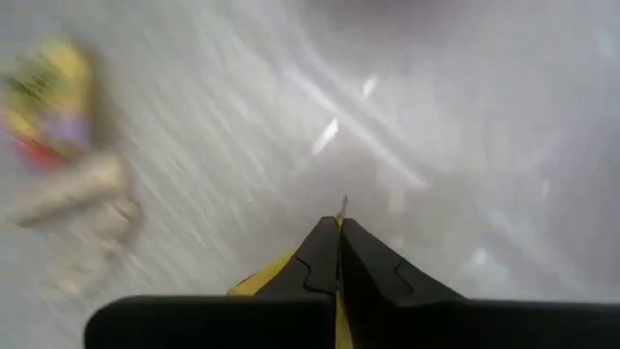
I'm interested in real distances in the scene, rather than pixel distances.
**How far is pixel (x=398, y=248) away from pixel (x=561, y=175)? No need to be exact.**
4 inches

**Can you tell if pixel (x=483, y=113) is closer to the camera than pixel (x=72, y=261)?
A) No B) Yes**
B) Yes

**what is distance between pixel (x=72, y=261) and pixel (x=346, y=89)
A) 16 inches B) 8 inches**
B) 8 inches

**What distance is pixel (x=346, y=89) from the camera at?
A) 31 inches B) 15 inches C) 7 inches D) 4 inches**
C) 7 inches

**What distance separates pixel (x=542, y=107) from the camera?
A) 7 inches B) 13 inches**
A) 7 inches

